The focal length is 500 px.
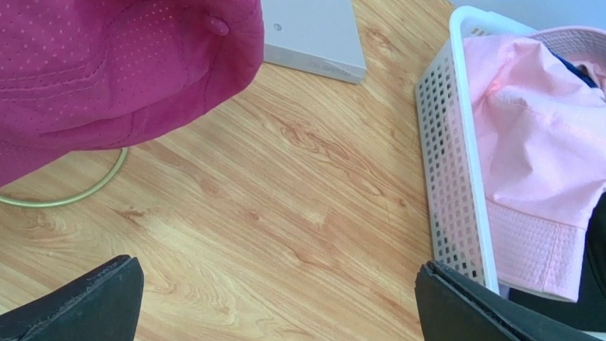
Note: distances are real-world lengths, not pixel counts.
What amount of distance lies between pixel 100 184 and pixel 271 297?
0.175 metres

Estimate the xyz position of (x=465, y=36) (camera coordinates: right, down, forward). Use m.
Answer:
(0.177, -0.146, 0.569)

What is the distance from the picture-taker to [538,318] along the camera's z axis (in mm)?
98

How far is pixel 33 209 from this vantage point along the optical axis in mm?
365

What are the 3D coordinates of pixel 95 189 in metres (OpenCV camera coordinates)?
(-0.166, 0.015, 0.393)

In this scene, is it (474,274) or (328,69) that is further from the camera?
(328,69)

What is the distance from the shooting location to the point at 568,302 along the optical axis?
16.24 inches

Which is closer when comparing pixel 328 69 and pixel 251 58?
pixel 251 58

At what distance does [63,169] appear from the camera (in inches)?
15.21

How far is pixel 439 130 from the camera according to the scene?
0.557 m

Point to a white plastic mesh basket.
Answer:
[446, 144]

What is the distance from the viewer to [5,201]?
1.170ft

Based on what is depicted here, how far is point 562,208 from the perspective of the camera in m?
0.429

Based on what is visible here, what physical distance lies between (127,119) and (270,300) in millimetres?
251

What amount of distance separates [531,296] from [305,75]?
0.312 meters

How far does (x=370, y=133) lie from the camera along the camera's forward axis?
1.865ft

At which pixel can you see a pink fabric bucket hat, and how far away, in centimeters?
(539, 156), 44.9 centimeters

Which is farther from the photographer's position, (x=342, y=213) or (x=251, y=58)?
(x=342, y=213)

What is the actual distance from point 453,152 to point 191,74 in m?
0.357
